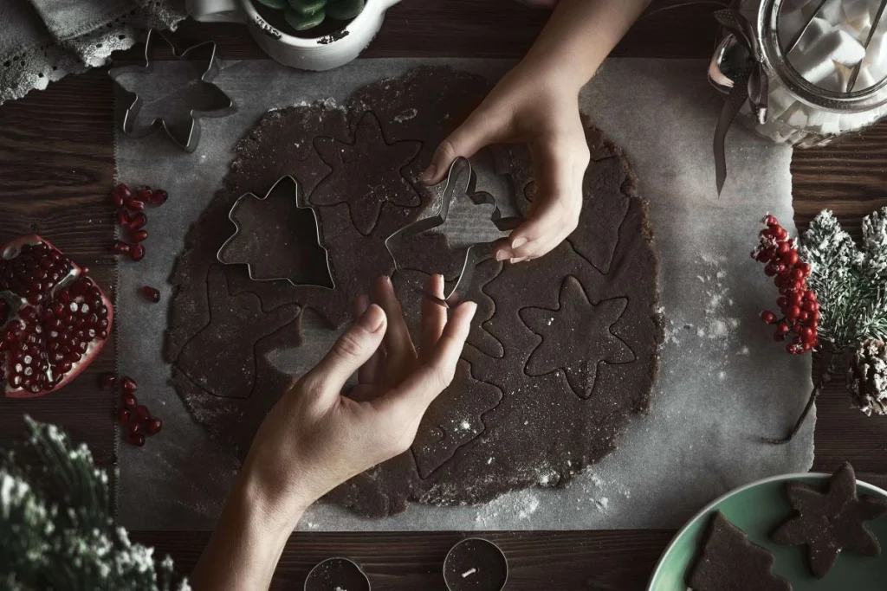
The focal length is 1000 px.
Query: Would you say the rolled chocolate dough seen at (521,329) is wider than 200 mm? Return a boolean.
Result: True
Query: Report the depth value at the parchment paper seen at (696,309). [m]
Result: 0.58 m
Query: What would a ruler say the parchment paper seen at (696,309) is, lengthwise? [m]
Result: 0.40 m
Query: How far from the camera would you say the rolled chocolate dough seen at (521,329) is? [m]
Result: 0.58 m
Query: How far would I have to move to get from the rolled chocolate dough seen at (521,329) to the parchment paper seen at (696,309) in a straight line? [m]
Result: 0.10 m
